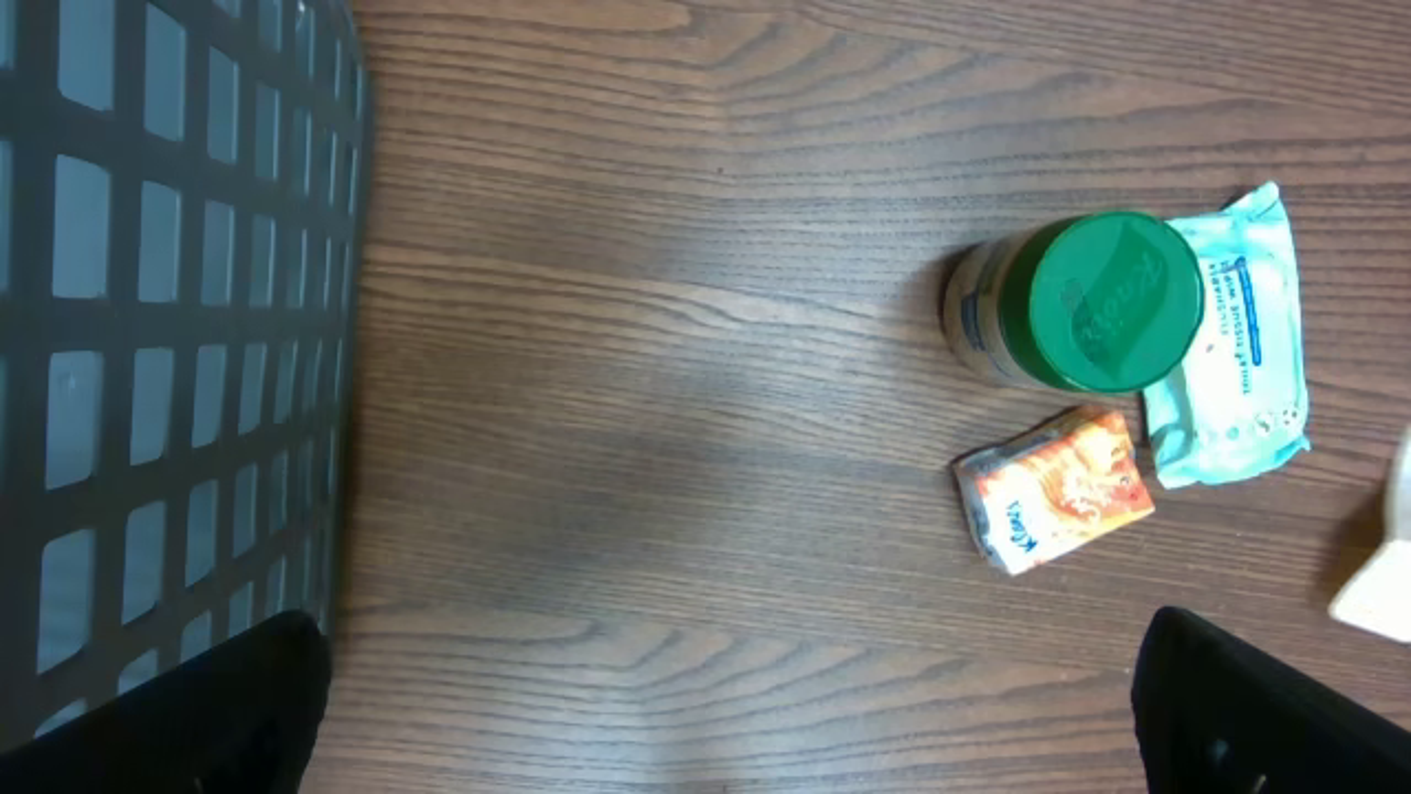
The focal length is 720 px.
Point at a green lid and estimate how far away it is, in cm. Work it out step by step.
Position in the image: (1099, 294)
Opposite edges: (1101, 215), (1101, 391)
Size in the image = 391 - 215 = 176 px
Physical size: about 5.9 cm
Depth = focal length * physical size / size in the image = 720 * 5.9 / 176 = 24.1 cm
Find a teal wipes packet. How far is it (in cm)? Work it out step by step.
Position in the image: (1226, 406)
Opposite edges: (1210, 215), (1233, 479)
Size in the image = sqrt((1233 - 1210)^2 + (479 - 215)^2) = 265 px
Physical size: about 12.1 cm
Depth = focal length * physical size / size in the image = 720 * 12.1 / 265 = 32.9 cm
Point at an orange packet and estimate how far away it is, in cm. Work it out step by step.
Position in the image: (1050, 486)
Opposite edges: (971, 524), (1134, 453)
Size in the image = sqrt((1134 - 971)^2 + (524 - 453)^2) = 178 px
Physical size: about 7.8 cm
Depth = focal length * physical size / size in the image = 720 * 7.8 / 178 = 31.6 cm
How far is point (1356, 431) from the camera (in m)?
0.35
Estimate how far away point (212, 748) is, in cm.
7.2
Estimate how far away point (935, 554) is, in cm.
34.5
